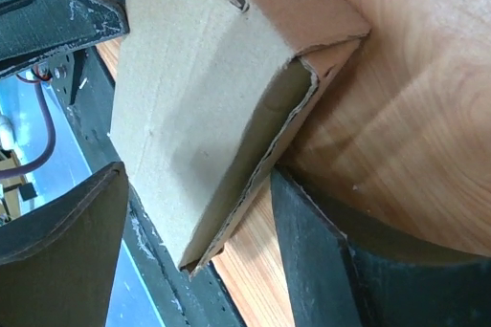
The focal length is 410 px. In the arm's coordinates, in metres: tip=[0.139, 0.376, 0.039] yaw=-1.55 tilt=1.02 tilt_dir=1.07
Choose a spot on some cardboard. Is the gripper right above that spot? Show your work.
Cardboard: pixel (239, 44)
Spot straight below the gripper: (187, 172)
Offset right in the picture ~ 0.029 m
Offset up in the picture ~ 0.052 m
Picture right, in the arm's axes = (cos(yaw), sin(yaw)) = (cos(-1.55), sin(-1.55)) = (0.021, -1.000)
Picture up, in the arm's axes = (-sin(yaw), cos(yaw)) = (1.000, 0.021)
Move = offset right * picture right + offset up * picture up = 0.029 * (0.021, -1.000) + 0.052 * (1.000, 0.021) = (0.053, -0.028) m
Goal = tip + move = (0.139, 0.376) + (0.053, -0.028) = (0.192, 0.348) m
Distance to move = sqrt(0.053**2 + (-0.028)**2) = 0.060 m
Lined up (within 0.02 m)? 0.060 >= 0.02, so no
